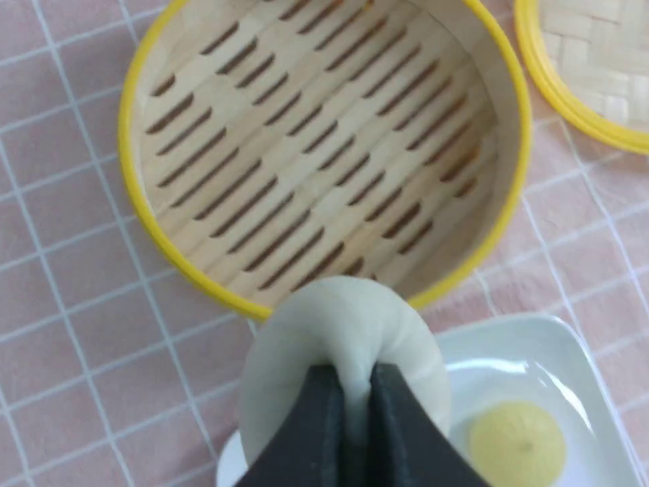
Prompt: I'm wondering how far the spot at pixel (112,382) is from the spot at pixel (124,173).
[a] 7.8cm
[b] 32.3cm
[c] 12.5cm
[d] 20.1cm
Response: [c]

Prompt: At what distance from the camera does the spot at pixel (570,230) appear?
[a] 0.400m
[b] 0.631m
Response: [a]

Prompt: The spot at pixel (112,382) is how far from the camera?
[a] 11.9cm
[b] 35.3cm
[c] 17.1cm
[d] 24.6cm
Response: [b]

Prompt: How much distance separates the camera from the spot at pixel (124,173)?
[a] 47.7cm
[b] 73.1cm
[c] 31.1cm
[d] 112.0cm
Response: [c]

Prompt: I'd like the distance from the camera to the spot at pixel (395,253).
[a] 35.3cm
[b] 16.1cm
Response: [a]

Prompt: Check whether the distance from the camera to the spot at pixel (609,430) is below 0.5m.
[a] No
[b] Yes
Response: [b]

